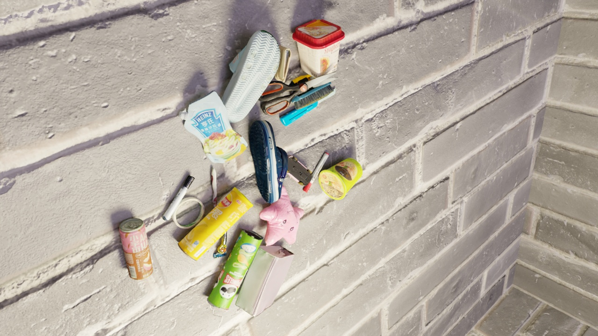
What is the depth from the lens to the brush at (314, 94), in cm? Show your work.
Edges: (294, 105), (334, 87)
Physical size across the view ~ 12.7 cm
Size in the image = sqrt((334 - 294)**2 + (105 - 87)**2) = 44 px
Focal length ~ 430 px
Depth = focal length * physical size / size in the image = 430 * 12.7 / 44 = 124.1 cm
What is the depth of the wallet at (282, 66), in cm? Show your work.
Edges: (285, 47), (280, 81)
Physical size across the view ~ 8.9 cm
Size in the image = sqrt((285 - 280)**2 + (81 - 47)**2) = 34 px
Depth = focal length * physical size / size in the image = 430 * 8.9 / 34 = 112.6 cm
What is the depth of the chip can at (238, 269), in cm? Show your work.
Edges: (253, 231), (216, 307)
Physical size across the view ~ 24.7 cm
Size in the image = sqrt((253 - 216)**2 + (307 - 231)**2) = 85 px
Depth = focal length * physical size / size in the image = 430 * 24.7 / 85 = 125.0 cm
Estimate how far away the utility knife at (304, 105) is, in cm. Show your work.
Edges: (280, 121), (332, 86)
Physical size across the view ~ 18.6 cm
Size in the image = sqrt((332 - 280)**2 + (121 - 86)**2) = 63 px
Depth = focal length * physical size / size in the image = 430 * 18.6 / 63 = 127.0 cm
